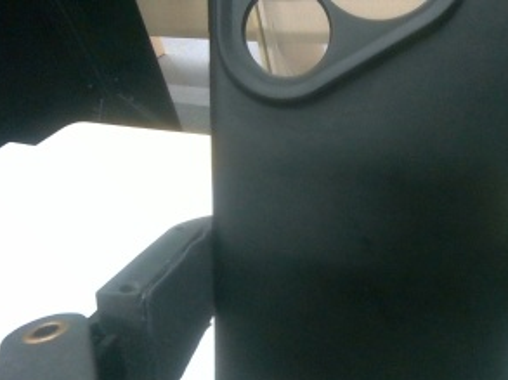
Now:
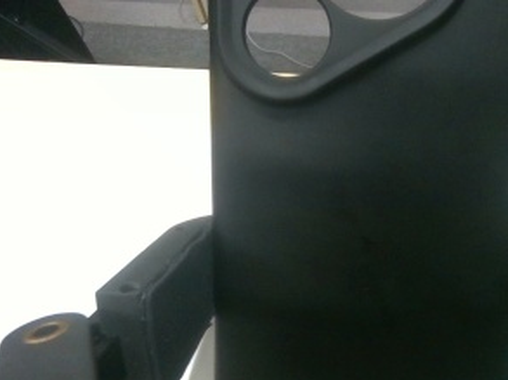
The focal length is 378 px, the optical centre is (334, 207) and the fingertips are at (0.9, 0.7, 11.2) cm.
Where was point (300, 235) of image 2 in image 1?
[432, 222]
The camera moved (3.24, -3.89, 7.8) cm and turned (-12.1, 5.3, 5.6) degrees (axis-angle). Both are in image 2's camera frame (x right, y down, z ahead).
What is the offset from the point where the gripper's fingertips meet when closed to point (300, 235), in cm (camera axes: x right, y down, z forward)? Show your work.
In image 1: (432, 222)
Lens distortion: small
With the camera's turn undone = (432, 222) rotated by (12.1, -5.3, -5.6) degrees = (394, 134)
Shift in y = 134 - 235 = -101 px
Pixels from centre = 134 - 207 = -73 px
Depth = (focal length * move down - pixels from centre * move ahead) / shift = (378 * (-3.89) - (-73) * 7.8) / (-101) = (-1470.42 - (-569.4)) / (-101) = -901.02 / (-101) = 8.9 cm
Right of the camera = (x - centre x) * depth / focal length = (300 - 334) * 8.9 / 378 = -0.8 cm
Down from the camera = (y - centre y) * depth / focal length = (235 - 207) * 8.9 / 378 = 0.7 cm
Offset = (right, down, depth) - fingertips = (-0.8, 0.7, 8.9) - (0.9, 0.7, 11.2) = (-1.7, 0.0, -2.3) cm
Between the fingers? yes
